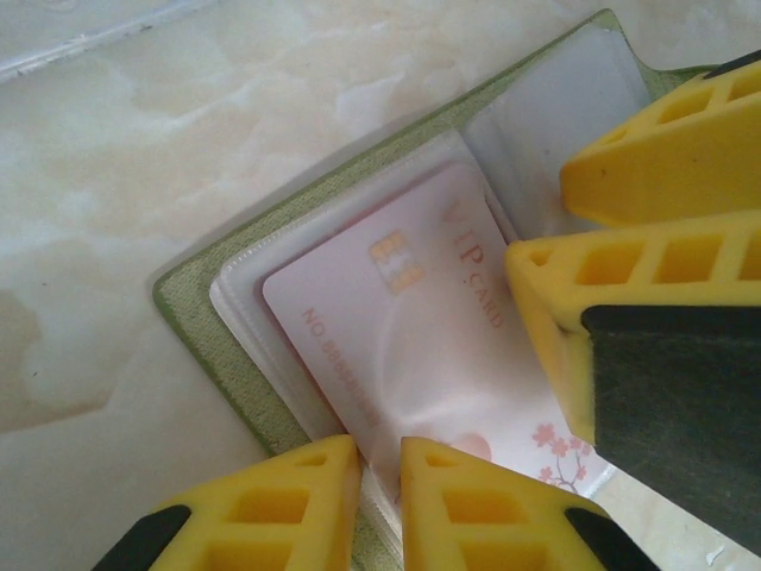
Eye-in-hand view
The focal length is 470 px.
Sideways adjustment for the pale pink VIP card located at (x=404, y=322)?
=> right 0.2 in
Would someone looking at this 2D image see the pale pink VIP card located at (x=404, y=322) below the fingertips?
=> no
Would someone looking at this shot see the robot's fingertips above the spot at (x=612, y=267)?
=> no
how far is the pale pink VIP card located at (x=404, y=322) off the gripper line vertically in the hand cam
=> up 0.9 in
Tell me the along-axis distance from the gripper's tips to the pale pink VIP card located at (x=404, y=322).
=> 0.6 in
